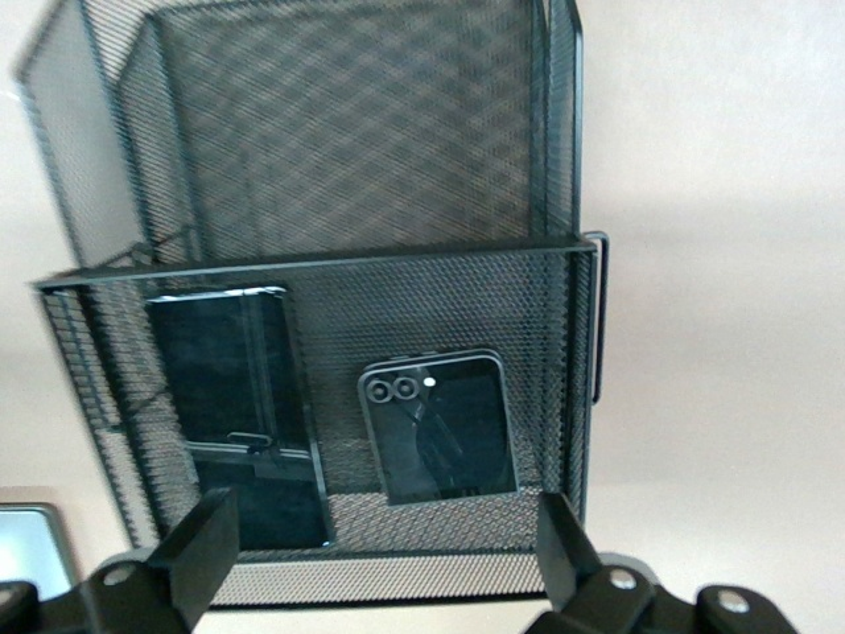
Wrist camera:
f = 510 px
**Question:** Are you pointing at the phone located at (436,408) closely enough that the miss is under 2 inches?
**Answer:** Yes

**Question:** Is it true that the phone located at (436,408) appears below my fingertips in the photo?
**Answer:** No

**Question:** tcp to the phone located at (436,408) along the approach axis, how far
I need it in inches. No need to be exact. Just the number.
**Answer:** 4

